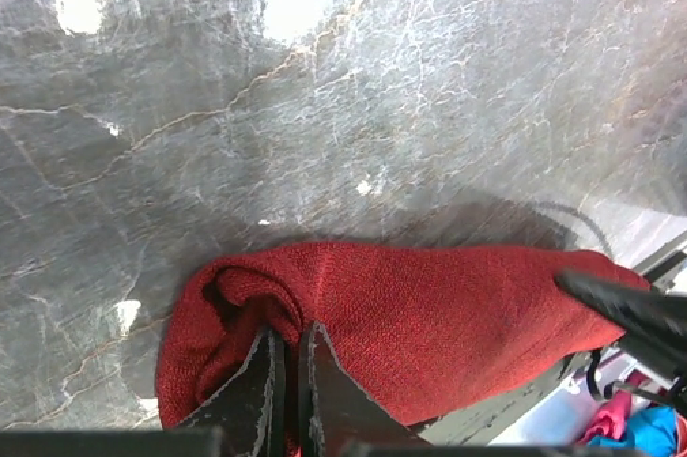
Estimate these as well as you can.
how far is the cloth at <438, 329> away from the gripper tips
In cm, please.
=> roughly 5.4 centimetres
